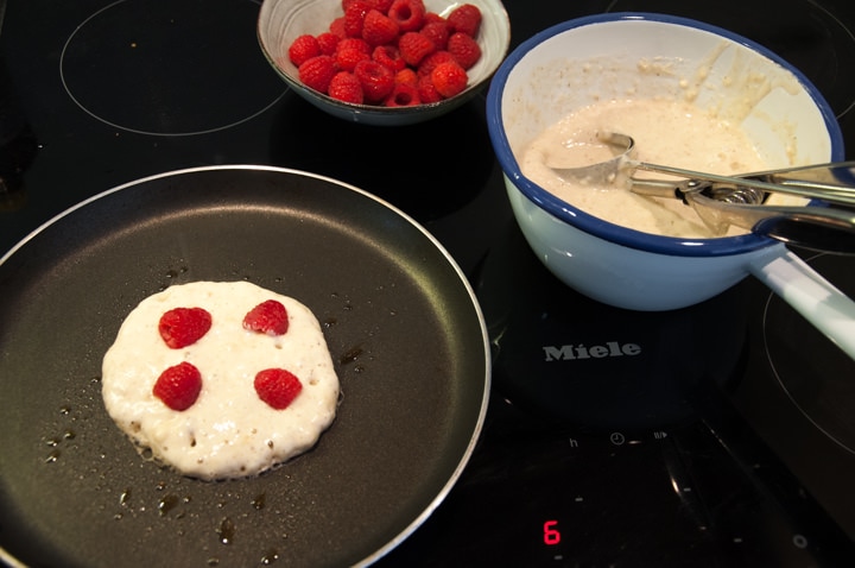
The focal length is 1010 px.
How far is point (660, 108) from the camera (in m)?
0.515
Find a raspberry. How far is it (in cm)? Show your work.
Position in the image: (183, 326)
Opposite edges: (160, 334), (210, 317)
Size in the image = √((210 - 160)² + (334 - 317)²) = 53 px
Real size ≈ 2.3 cm
Distance = focal length × real size / size in the image = 1010 × 2.3 / 53 = 43.8 cm
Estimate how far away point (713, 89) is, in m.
0.503
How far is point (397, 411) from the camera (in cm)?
44.0
